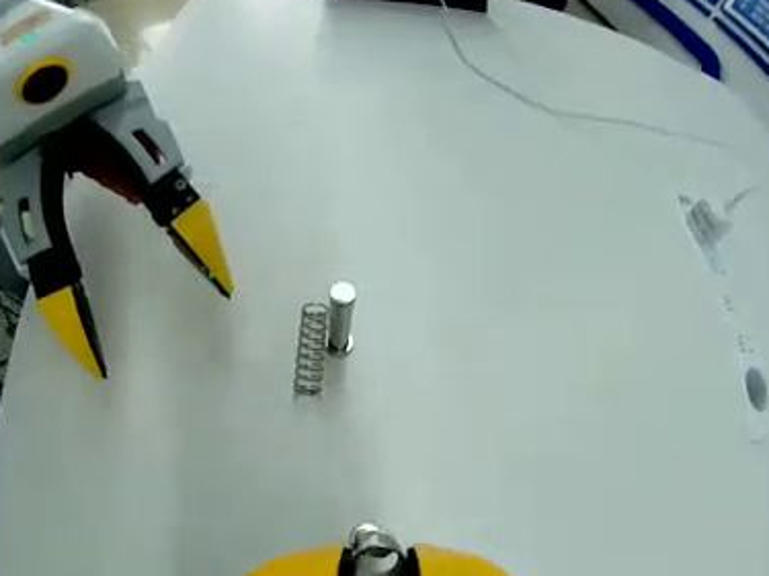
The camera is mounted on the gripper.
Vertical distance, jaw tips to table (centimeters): 9.3
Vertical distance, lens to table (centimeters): 23.1
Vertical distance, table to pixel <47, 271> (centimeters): 8.2
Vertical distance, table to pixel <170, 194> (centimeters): 8.1
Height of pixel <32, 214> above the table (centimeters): 9.8
